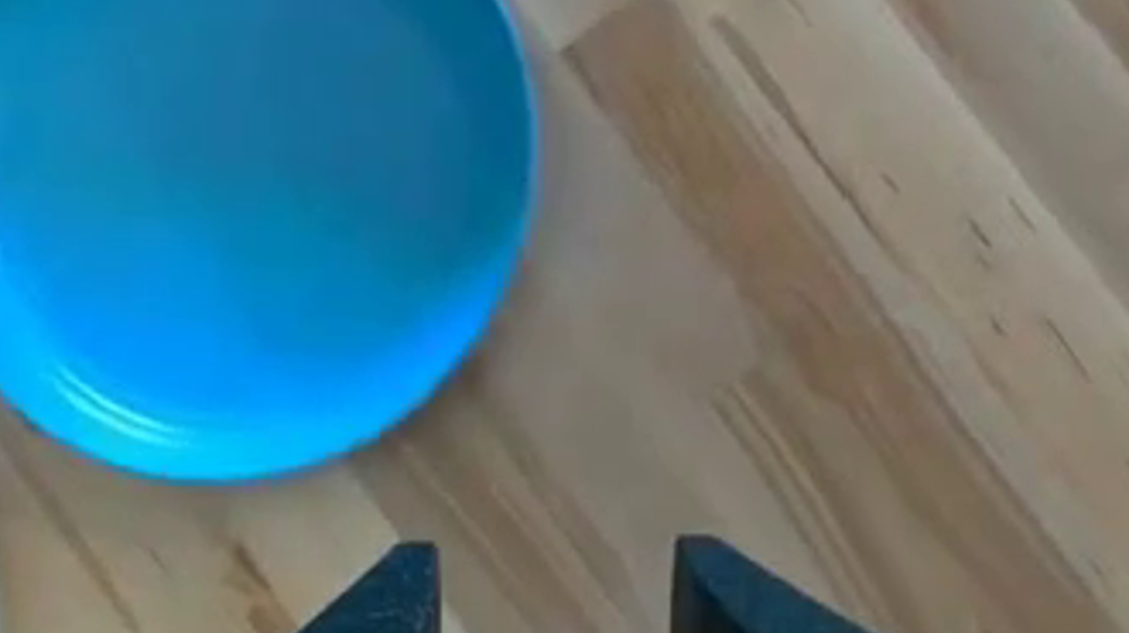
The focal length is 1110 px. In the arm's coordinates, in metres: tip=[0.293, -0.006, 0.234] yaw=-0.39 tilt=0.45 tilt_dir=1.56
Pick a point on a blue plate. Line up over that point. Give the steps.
Blue plate: at (224, 121)
Going straight down, the gripper lands at: (626, 500)
Error right in the picture: about -0.131 m
Error up in the picture: about 0.124 m
Picture right, in the arm's axes = (cos(yaw), sin(yaw)) = (cos(-0.39), sin(-0.39)) = (0.925, -0.380)
Picture up, in the arm's axes = (-sin(yaw), cos(yaw)) = (0.380, 0.925)
Move = error right * picture right + error up * picture up = -0.131 * (0.925, -0.380) + 0.124 * (0.380, 0.925) = (-0.074, 0.164) m
New position = tip + move = (0.293, -0.006) + (-0.074, 0.164) = (0.219, 0.158) m
Distance to move = sqrt((-0.074)^2 + 0.164^2) = 0.180 m
Already lined up (within 0.02 m)? 0.180 >= 0.02, so no
